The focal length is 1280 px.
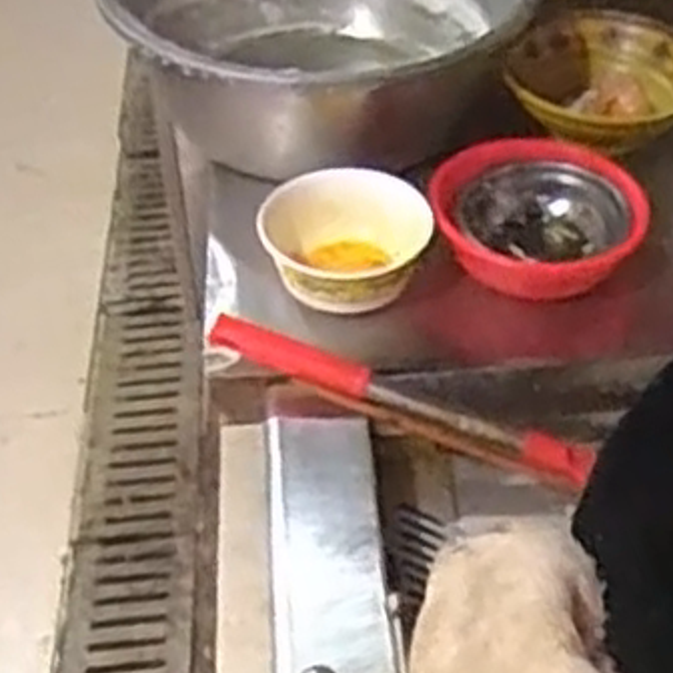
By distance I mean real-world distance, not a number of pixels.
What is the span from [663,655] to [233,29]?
0.824 m

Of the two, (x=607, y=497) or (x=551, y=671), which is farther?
(x=607, y=497)

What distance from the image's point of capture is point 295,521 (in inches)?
36.24

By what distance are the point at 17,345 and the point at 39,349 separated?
0.035 metres

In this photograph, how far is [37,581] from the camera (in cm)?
180.5

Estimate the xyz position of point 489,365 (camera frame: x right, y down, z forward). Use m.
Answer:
(0.122, 0.022, 1.015)

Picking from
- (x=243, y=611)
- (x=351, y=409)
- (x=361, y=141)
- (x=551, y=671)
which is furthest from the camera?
(x=243, y=611)

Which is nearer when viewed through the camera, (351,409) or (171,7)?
(351,409)

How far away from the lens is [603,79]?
1.203 m

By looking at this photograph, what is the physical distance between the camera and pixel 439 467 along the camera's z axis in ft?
3.303

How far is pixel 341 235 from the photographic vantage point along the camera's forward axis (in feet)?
3.599

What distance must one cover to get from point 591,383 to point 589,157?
213 mm

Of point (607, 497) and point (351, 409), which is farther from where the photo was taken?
point (351, 409)

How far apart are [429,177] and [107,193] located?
4.523 ft

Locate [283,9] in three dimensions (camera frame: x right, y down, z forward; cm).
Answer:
(-5.5, -34.1, 131.1)

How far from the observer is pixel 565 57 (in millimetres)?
1214

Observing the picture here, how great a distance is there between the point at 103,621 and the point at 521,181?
0.972 meters

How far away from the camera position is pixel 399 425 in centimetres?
98.8

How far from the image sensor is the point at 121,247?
2.254 metres

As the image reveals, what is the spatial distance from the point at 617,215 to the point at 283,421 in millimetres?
327

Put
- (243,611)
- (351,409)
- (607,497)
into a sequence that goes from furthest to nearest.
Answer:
(243,611) → (351,409) → (607,497)

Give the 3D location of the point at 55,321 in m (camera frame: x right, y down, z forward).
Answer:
(-0.459, -0.028, 2.126)

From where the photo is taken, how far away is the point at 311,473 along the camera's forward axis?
3.112 ft
